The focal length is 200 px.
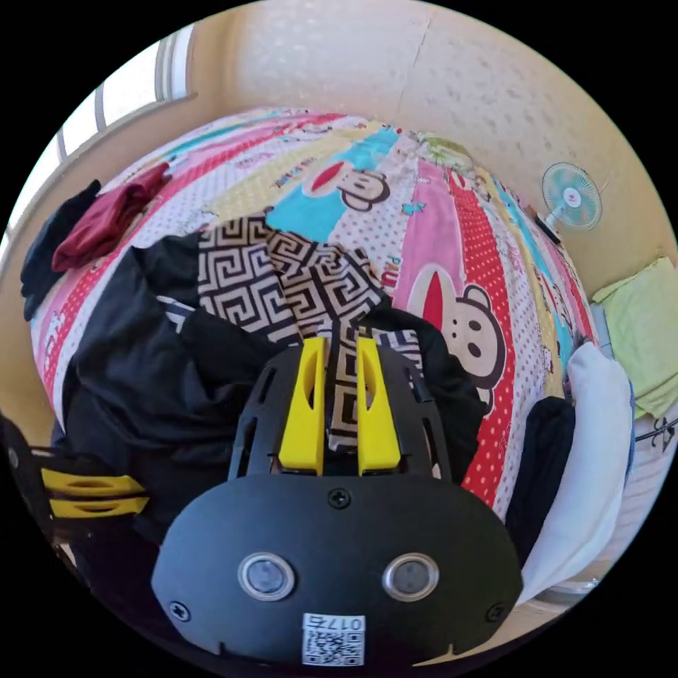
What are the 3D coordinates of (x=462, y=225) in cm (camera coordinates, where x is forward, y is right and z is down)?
(30.4, 24.7, -23.9)

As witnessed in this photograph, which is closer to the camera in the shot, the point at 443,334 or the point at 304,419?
the point at 304,419

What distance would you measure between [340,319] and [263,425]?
133mm

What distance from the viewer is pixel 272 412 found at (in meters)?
0.074

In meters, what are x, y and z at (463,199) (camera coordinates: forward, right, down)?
(0.370, 0.330, -0.384)

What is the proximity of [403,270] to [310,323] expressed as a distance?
144 millimetres

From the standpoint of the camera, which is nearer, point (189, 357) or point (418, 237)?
point (189, 357)

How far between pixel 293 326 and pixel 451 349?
0.170m

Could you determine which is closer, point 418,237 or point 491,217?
point 418,237

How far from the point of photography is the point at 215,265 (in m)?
0.168

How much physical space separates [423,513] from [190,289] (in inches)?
9.04

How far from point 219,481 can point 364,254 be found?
262mm

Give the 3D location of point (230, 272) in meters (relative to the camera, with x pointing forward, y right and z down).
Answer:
(0.171, -0.106, -0.072)

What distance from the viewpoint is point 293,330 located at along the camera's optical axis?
16.8cm

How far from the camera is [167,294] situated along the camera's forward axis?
15.0 cm

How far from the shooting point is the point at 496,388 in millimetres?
193

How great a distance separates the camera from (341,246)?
0.742 feet

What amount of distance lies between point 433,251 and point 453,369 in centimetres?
18.5

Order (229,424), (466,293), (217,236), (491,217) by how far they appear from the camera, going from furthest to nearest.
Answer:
1. (491,217)
2. (466,293)
3. (217,236)
4. (229,424)

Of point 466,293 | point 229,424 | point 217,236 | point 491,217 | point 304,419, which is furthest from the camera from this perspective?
point 491,217

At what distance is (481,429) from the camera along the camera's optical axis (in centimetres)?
17.0

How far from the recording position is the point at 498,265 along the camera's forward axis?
27.6 centimetres

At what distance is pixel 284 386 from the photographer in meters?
0.085
